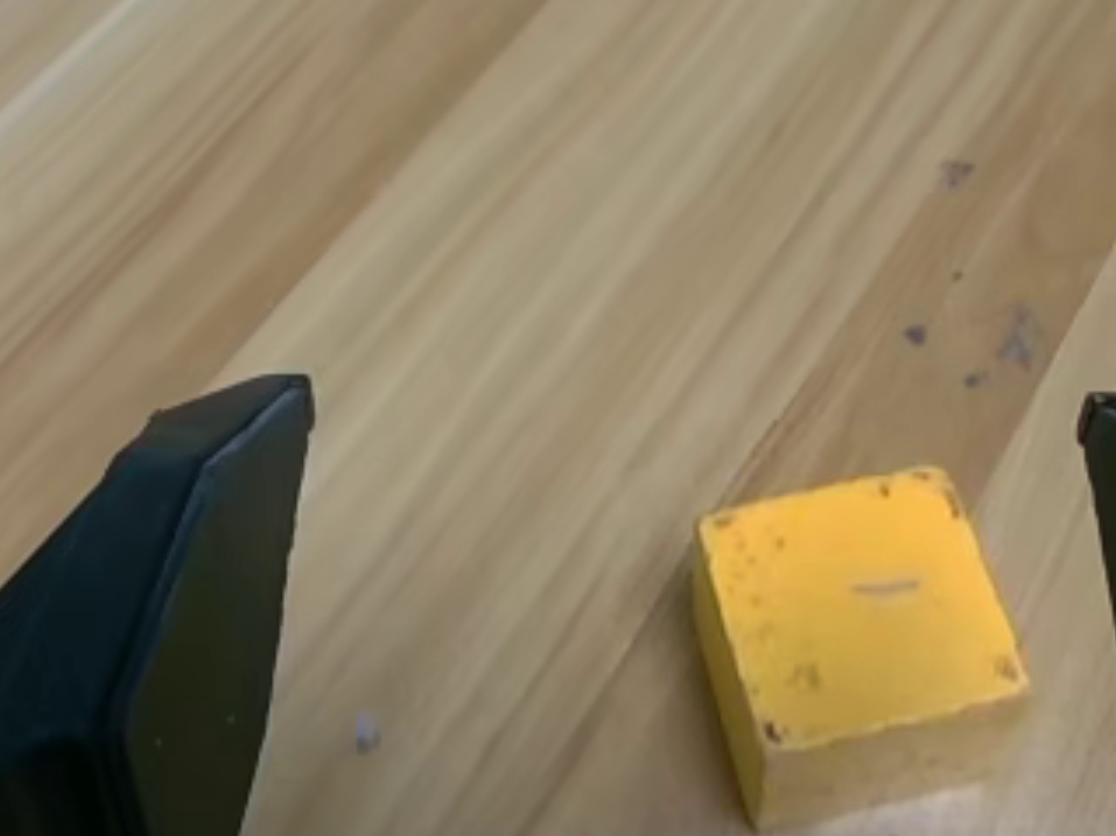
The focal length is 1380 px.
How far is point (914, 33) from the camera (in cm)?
30.4
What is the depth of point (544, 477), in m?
0.247
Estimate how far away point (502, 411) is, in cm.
25.5
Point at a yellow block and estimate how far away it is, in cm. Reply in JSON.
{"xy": [862, 645], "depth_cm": 18.9}
